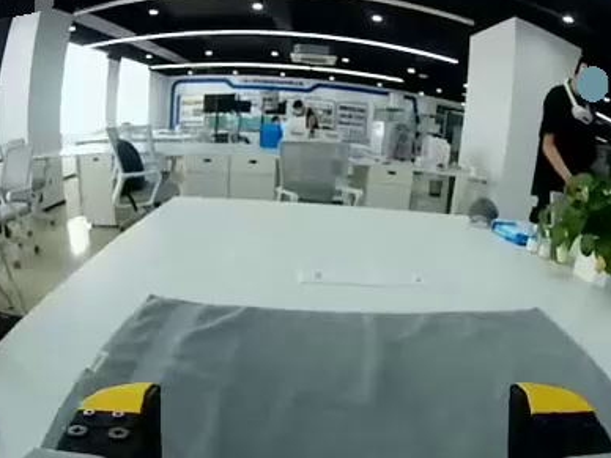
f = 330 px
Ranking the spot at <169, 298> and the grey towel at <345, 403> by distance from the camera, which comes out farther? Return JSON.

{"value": "spot at <169, 298>"}

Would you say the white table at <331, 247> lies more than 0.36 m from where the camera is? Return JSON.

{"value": true}

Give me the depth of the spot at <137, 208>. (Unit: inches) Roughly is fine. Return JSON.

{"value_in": 84}

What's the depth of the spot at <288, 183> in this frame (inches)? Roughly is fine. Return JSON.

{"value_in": 99}

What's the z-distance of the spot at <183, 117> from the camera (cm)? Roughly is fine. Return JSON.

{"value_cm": 591}

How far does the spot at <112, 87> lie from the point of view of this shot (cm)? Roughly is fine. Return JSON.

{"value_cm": 510}

